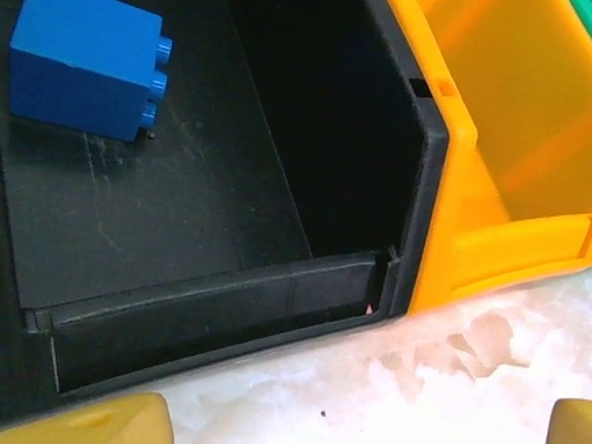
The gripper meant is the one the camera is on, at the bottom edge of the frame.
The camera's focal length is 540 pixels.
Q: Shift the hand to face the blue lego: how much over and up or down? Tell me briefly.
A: Go 3.2 inches left and 2.0 inches up.
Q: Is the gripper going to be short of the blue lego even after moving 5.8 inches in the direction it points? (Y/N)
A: N
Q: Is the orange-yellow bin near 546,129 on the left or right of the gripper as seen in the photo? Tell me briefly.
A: Right, judging by the image.
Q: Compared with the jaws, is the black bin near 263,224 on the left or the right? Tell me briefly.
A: Left, as far as I can tell.
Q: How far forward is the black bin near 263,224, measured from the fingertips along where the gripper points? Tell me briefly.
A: 4.4 inches more.
